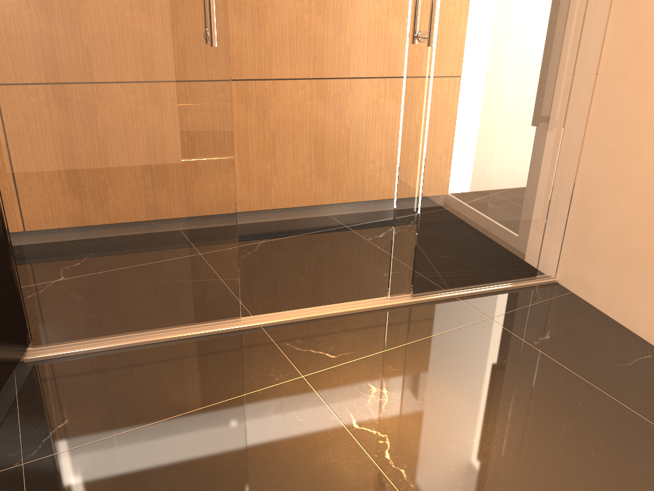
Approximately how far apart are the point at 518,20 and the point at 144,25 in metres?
1.53

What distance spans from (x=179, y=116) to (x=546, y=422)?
1770mm

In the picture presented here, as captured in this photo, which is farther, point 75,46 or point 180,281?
point 180,281

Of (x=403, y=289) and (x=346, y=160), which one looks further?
(x=346, y=160)

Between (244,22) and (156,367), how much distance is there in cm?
203

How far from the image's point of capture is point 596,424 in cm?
204

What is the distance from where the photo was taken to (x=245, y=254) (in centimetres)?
333

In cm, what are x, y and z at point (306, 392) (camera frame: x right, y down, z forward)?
(-8, 56, 217)

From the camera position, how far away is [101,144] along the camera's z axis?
2.11 m

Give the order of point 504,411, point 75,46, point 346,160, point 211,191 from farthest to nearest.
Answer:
point 346,160, point 211,191, point 504,411, point 75,46

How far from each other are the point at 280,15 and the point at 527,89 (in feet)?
4.99

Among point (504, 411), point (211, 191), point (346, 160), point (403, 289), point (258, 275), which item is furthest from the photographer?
point (346, 160)

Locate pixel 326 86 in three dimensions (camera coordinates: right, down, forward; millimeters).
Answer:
(-2, -993, 3545)

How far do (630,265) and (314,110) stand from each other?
200cm

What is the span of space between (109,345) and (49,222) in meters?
0.58

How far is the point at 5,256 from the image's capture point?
2.12 m

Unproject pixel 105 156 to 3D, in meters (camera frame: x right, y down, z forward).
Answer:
(-0.83, -0.33, 2.13)

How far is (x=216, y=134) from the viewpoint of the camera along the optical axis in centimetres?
223

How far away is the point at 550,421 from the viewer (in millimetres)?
2049

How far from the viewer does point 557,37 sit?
2.52m

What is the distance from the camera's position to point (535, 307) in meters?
2.82

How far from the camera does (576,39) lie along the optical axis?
8.37 ft

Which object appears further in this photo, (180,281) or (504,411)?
(180,281)
